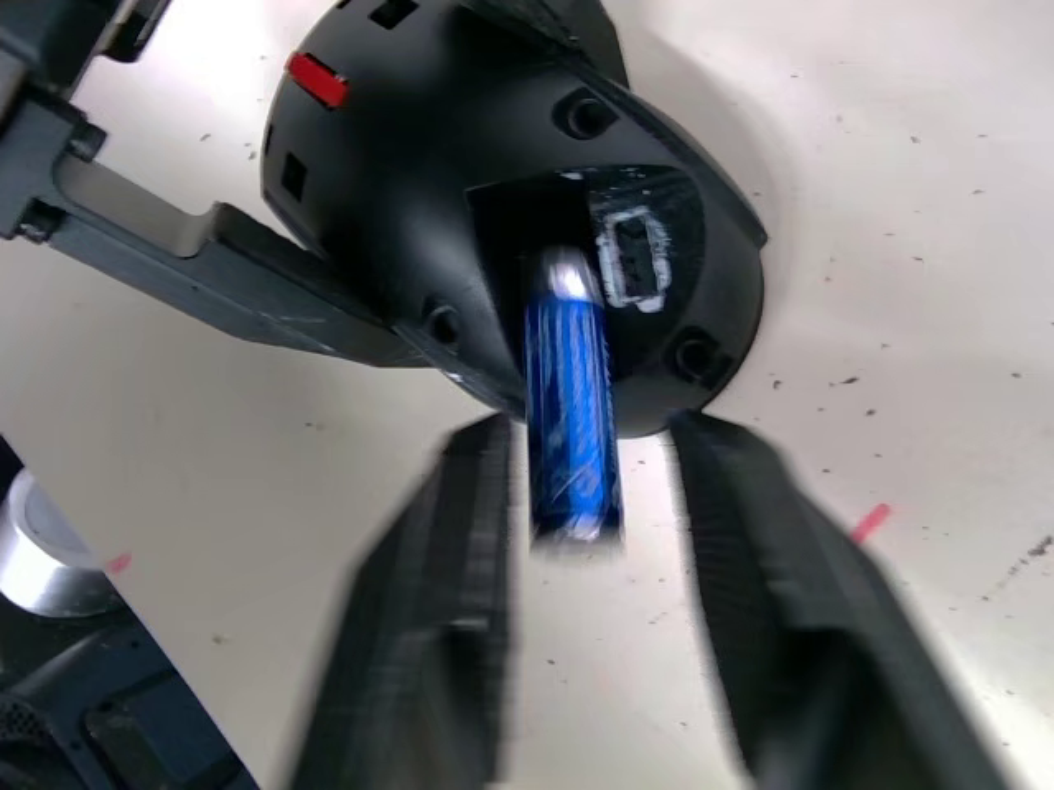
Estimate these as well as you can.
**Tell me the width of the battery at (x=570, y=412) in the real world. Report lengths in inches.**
Probably around 0.5 in.

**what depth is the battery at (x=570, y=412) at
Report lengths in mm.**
93 mm, roughly.

